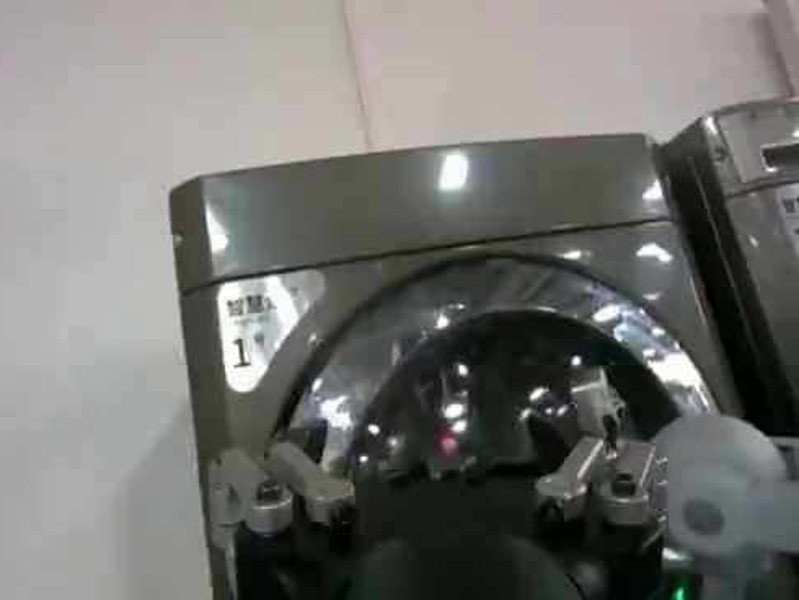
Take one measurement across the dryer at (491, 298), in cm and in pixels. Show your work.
Physical size ≈ 63.6 cm
Edges: (190, 395), (680, 238)
Apparent size = √((680 − 190)² + (395 − 238)²) = 515 px
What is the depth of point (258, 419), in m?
0.554
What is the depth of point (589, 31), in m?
1.713
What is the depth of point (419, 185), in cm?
63.8
